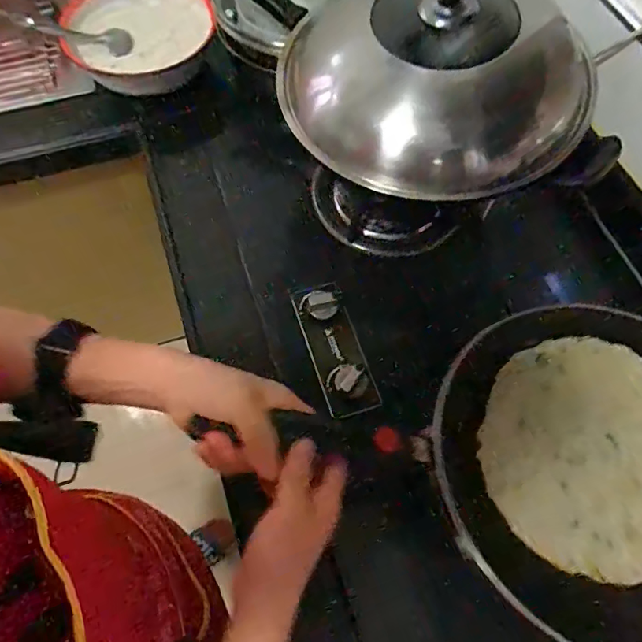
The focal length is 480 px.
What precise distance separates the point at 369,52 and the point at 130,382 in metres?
0.449

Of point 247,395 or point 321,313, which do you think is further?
point 321,313

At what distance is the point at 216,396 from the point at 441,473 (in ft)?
0.609

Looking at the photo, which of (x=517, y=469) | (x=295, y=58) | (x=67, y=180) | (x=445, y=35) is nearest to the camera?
(x=517, y=469)

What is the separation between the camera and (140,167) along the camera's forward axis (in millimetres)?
795

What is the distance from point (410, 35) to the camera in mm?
526

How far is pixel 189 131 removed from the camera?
0.780m

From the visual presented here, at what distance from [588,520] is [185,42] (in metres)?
0.818

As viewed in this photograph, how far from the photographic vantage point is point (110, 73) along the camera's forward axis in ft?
2.369

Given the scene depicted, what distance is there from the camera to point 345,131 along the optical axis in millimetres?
564

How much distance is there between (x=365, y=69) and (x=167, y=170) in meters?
0.386

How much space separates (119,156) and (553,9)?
64.2 cm

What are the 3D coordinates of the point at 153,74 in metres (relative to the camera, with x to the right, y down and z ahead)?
(-0.252, -0.367, 0.725)

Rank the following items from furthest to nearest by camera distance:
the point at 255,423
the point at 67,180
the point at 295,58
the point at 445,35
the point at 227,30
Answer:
the point at 67,180, the point at 227,30, the point at 295,58, the point at 445,35, the point at 255,423

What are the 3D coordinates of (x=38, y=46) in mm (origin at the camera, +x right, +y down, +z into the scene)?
(-534, -515, 910)

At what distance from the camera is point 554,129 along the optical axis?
20.66 inches

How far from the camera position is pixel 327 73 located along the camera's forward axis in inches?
22.53

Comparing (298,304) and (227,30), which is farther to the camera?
(227,30)

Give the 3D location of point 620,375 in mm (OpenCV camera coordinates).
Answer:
(284, 53, 465)

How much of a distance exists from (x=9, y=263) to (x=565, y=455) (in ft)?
3.021

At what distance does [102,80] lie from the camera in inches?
28.87

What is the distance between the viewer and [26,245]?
2.782 ft

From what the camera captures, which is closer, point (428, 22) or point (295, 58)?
point (428, 22)
